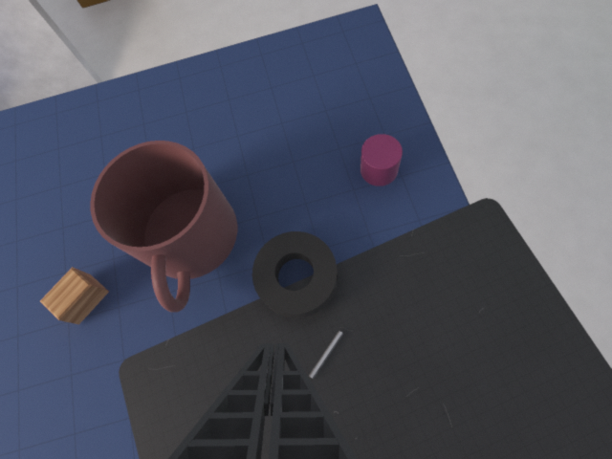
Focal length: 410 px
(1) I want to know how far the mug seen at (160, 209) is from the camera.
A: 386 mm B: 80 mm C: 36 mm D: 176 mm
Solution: A: 386 mm
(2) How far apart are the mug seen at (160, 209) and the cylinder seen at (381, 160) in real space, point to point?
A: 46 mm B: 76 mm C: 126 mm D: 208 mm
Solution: D: 208 mm
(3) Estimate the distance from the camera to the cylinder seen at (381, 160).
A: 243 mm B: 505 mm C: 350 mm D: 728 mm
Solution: C: 350 mm
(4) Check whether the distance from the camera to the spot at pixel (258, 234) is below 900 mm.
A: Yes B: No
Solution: A: Yes
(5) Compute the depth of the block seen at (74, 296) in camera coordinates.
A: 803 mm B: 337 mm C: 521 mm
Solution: B: 337 mm
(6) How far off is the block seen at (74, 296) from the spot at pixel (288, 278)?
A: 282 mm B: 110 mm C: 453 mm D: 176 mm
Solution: D: 176 mm
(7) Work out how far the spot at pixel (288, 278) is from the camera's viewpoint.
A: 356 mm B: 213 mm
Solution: A: 356 mm
